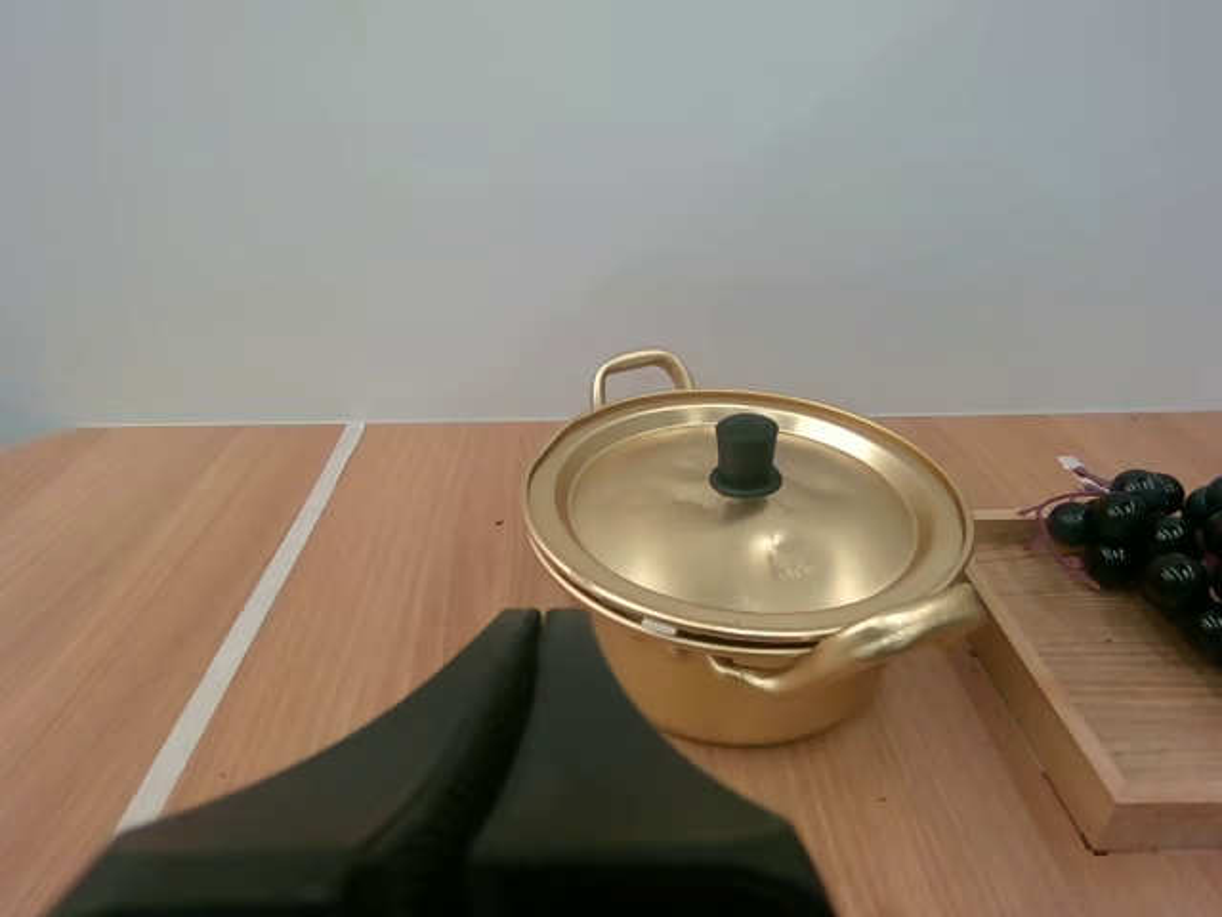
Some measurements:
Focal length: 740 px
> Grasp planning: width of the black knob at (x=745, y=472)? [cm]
2.1
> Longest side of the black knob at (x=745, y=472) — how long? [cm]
3.2
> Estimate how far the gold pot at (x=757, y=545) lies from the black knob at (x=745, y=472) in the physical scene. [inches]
1.2
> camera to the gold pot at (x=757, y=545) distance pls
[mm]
260
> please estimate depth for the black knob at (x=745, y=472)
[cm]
28.0
